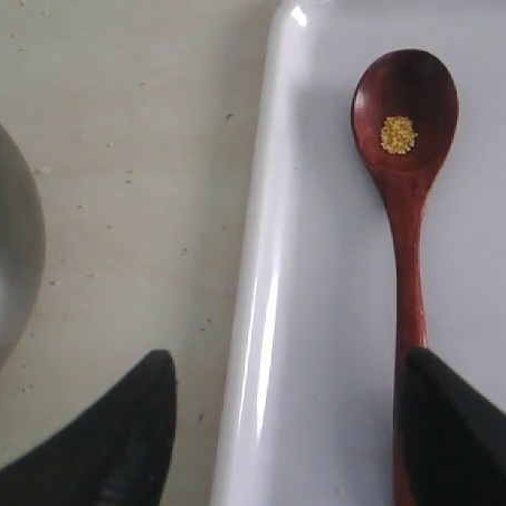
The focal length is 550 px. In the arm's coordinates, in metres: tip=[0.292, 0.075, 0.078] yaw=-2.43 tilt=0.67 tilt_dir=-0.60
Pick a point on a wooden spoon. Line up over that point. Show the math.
Wooden spoon: at (406, 168)
Going straight down, the gripper lands at: (331, 399)
Gap right in the picture: about 0.030 m
Gap up in the picture: about 0.088 m
Picture right, in the arm's axes = (cos(yaw), sin(yaw)) = (cos(-2.43), sin(-2.43)) = (-0.757, -0.653)
Picture up, in the arm's axes = (-sin(yaw), cos(yaw)) = (0.653, -0.757)
Move = gap right * picture right + gap up * picture up = 0.030 * (-0.757, -0.653) + 0.088 * (0.653, -0.757) = (0.035, -0.086) m
Target = tip + move = (0.292, 0.075) + (0.035, -0.086) = (0.327, -0.011) m
Length of the move = sqrt(0.035^2 + (-0.086)^2) = 0.093 m
Lined up to begin with (within 0.02 m)? 0.093 >= 0.02, so no
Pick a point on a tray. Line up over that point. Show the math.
Tray: at (305, 280)
Going straight down, the gripper lands at: (331, 399)
Gap right in the picture: about -0.010 m
Gap up in the picture: about 0.045 m
Picture right, in the arm's axes = (cos(yaw), sin(yaw)) = (cos(-2.43), sin(-2.43)) = (-0.757, -0.653)
Picture up, in the arm's axes = (-sin(yaw), cos(yaw)) = (0.653, -0.757)
Move = gap right * picture right + gap up * picture up = -0.010 * (-0.757, -0.653) + 0.045 * (0.653, -0.757) = (0.037, -0.028) m
Target = tip + move = (0.292, 0.075) + (0.037, -0.028) = (0.329, 0.047) m
Length of the move = sqrt(0.037^2 + (-0.028)^2) = 0.046 m
Lined up to begin with (within 0.02 m)? 0.046 >= 0.02, so no
